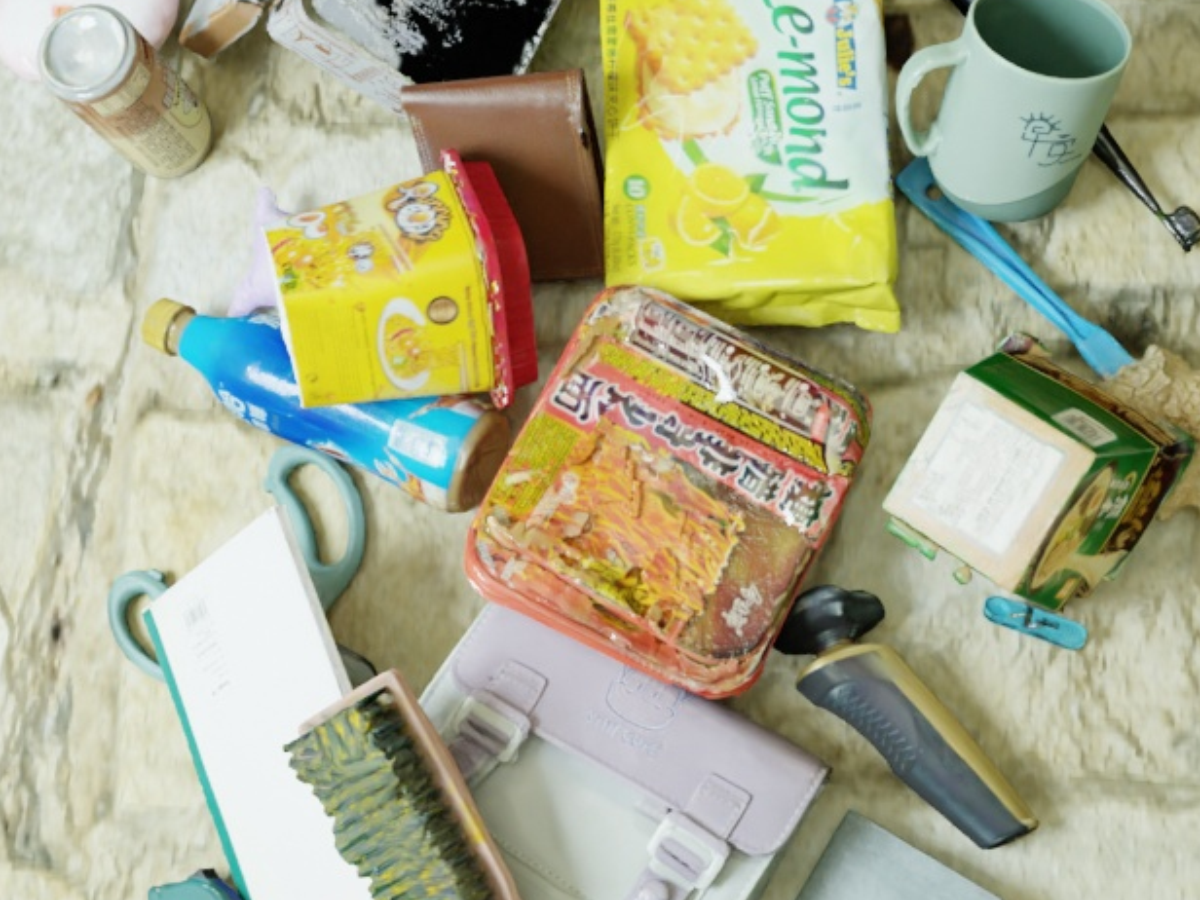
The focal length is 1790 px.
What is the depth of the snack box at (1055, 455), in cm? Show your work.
Edges: (935, 411), (1138, 541)
True size: about 11.9 cm
Apparent size = sqrt((1138 - 935)^2 + (541 - 411)^2) = 241 px
Distance = focal length * true size / apparent size = 1790 * 11.9 / 241 = 88.4 cm
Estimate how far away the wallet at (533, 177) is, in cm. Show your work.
Edges: (537, 72), (536, 281)
True size: about 11.5 cm
Apparent size = sqrt((537 - 536)^2 + (281 - 72)^2) = 209 px
Distance = focal length * true size / apparent size = 1790 * 11.5 / 209 = 98.5 cm
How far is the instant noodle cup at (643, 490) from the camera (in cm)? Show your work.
Edges: (742, 331), (583, 644)
True size: about 18.2 cm
Apparent size = sqrt((742 - 583)^2 + (644 - 331)^2) = 351 px
Distance = focal length * true size / apparent size = 1790 * 18.2 / 351 = 92.8 cm
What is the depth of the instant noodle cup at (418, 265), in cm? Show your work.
Edges: (274, 279), (530, 279)
True size: about 13.4 cm
Apparent size = 530 - 274 = 256 px
Distance = focal length * true size / apparent size = 1790 * 13.4 / 256 = 93.7 cm
